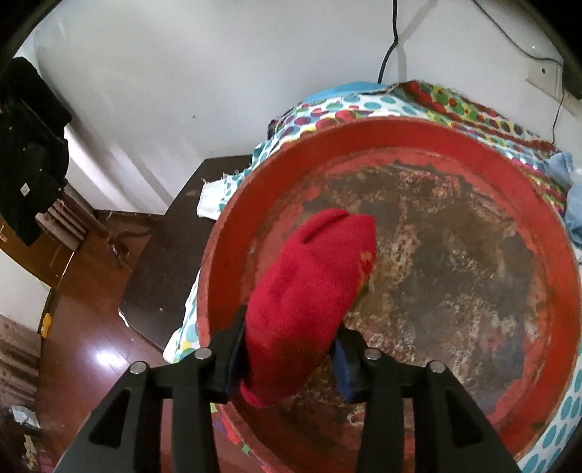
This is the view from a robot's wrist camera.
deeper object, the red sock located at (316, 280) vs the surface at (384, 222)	the surface at (384, 222)
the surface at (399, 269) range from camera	15 cm
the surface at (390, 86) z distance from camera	24 cm
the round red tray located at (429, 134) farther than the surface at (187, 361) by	12 cm
